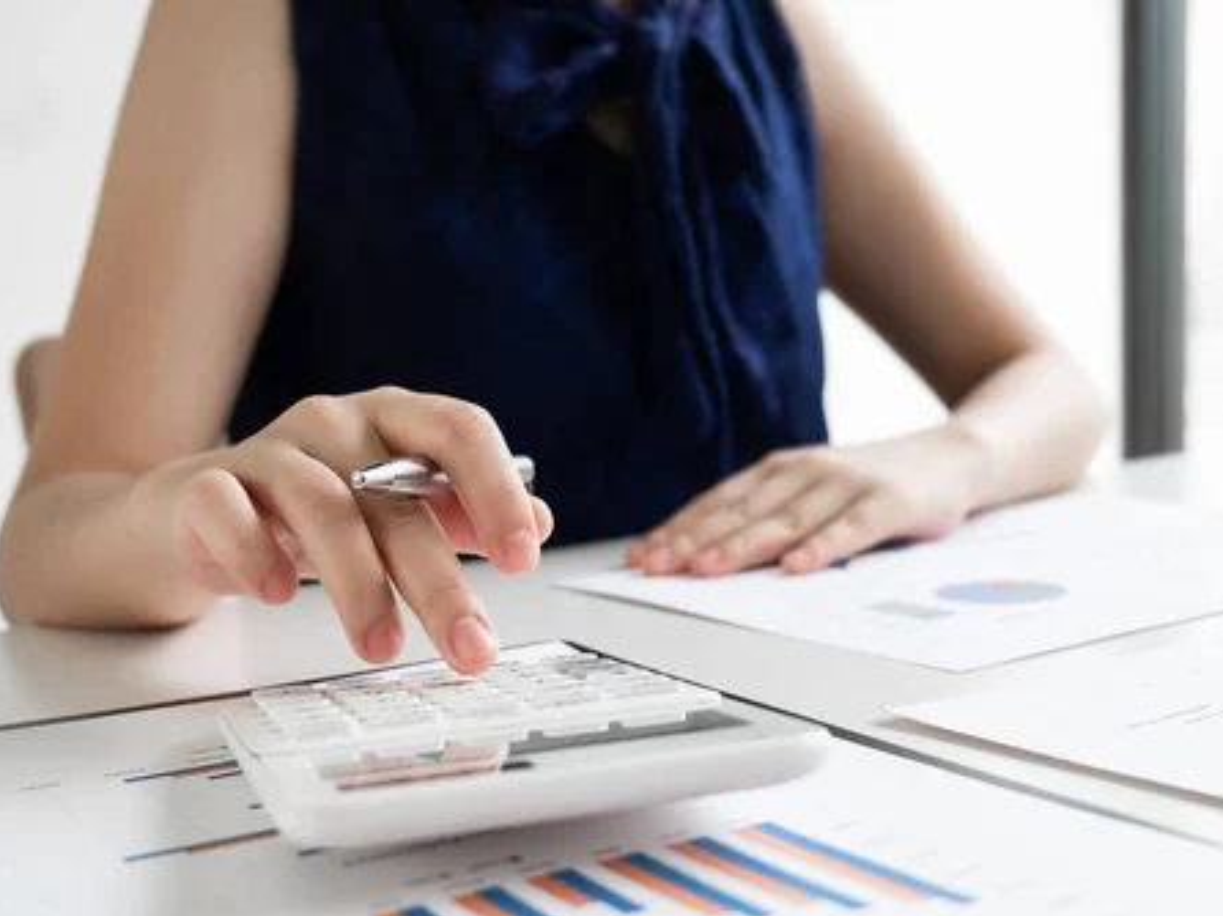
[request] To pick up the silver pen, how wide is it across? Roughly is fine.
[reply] around 11 mm
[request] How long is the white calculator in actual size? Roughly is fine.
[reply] around 160 mm
